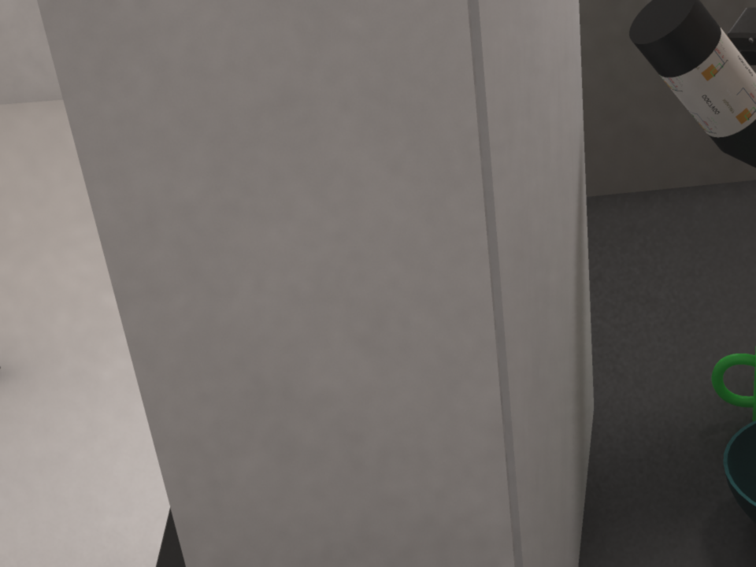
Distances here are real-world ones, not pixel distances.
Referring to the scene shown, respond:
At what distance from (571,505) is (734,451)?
0.18m

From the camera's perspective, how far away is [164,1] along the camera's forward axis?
0.50 m

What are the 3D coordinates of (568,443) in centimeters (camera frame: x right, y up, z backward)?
(13.7, -11.5, -88.1)

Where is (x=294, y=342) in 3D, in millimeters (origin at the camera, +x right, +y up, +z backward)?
(-39, -28, -574)

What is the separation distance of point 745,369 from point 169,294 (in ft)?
2.48

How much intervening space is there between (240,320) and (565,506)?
378 mm

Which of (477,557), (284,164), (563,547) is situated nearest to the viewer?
(284,164)

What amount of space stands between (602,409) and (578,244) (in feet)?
0.80

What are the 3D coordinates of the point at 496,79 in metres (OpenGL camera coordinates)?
(0.051, 0.088, -0.525)

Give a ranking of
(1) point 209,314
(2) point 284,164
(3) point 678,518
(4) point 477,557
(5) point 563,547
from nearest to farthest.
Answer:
(2) point 284,164 → (1) point 209,314 → (4) point 477,557 → (5) point 563,547 → (3) point 678,518

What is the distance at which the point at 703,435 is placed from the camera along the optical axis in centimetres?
109.9

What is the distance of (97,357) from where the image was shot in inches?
98.46

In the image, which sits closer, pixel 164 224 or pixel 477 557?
pixel 164 224

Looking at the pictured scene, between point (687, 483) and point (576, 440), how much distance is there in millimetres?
149

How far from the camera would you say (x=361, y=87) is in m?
0.50

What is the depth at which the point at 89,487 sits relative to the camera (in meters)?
2.13

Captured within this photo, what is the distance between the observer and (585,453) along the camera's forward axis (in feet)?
3.44

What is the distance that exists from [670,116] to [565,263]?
0.68 m

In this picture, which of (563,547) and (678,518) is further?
(678,518)

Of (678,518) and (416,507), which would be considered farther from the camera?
(678,518)

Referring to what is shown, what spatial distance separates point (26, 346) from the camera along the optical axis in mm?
2575

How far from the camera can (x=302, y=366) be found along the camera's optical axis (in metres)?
0.58

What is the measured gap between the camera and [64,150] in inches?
137.51
